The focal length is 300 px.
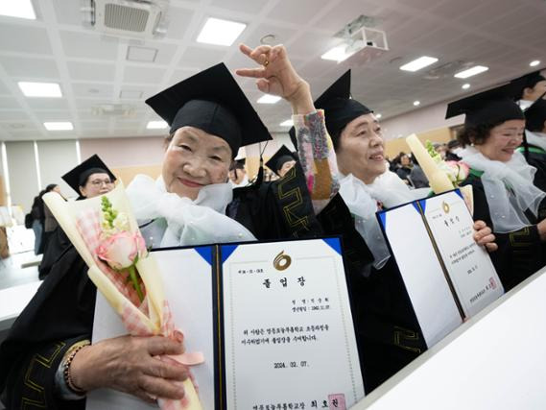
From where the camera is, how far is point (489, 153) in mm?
1945

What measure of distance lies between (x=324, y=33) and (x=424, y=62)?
375cm

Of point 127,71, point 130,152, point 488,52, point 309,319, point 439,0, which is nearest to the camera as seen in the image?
point 309,319

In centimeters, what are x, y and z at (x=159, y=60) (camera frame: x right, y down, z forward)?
(-202, -259, 540)

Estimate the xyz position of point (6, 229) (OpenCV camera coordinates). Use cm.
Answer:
(-838, 76, 954)

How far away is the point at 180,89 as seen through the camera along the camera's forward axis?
4.26ft

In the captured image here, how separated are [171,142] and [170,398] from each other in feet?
3.00

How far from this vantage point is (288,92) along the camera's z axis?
1.13 meters

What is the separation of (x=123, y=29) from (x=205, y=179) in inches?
167

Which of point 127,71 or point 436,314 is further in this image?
point 127,71

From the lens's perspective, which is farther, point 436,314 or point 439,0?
point 439,0

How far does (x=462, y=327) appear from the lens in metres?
0.79

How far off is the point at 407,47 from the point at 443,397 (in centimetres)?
749

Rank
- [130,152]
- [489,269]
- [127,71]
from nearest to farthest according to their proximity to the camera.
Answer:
[489,269], [127,71], [130,152]

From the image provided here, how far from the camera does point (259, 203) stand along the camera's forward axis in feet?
4.20

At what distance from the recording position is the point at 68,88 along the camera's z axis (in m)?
6.16

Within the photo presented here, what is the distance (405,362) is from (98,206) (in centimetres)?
115

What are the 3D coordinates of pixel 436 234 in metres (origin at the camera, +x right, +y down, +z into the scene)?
(0.59, 0.11, 1.08)

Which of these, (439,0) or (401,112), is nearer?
(439,0)

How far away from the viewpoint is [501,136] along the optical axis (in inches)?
74.3

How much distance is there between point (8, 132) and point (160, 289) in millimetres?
10722

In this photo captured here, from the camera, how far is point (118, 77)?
5904 mm

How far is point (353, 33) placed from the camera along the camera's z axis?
5.30 metres
